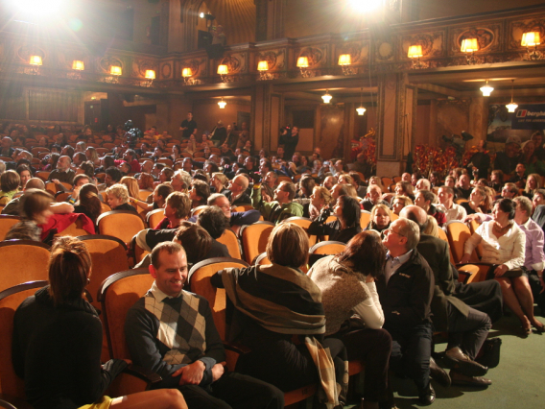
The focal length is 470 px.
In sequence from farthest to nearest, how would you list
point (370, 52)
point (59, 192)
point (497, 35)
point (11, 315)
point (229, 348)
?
point (370, 52) > point (497, 35) > point (59, 192) > point (229, 348) > point (11, 315)

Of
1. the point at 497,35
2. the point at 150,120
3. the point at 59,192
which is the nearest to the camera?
the point at 59,192

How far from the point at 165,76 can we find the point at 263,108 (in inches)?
163

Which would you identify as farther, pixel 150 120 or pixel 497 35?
pixel 150 120

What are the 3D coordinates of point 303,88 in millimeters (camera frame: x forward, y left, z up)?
(13176, -874, 3238)

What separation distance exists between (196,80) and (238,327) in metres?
13.8

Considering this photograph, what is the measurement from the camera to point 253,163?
921 cm

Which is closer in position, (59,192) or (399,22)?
(59,192)

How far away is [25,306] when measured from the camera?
1.75 m

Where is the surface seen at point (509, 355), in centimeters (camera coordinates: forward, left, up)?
(345, -174, -111)

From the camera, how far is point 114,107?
57.7 ft

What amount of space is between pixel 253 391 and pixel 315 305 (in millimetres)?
460

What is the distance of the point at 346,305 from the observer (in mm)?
2367

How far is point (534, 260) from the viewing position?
4.35 meters

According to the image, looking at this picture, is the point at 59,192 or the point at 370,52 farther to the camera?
the point at 370,52

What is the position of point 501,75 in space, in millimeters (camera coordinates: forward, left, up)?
(9777, -4748, 2678)

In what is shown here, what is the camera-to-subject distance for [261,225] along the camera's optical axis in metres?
3.94

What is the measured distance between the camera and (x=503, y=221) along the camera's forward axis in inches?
163

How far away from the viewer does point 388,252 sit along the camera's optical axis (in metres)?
3.00

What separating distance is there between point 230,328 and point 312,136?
50.1ft

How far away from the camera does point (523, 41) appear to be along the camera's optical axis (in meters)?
9.09

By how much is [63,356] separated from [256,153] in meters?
12.6

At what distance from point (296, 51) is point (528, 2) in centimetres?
611
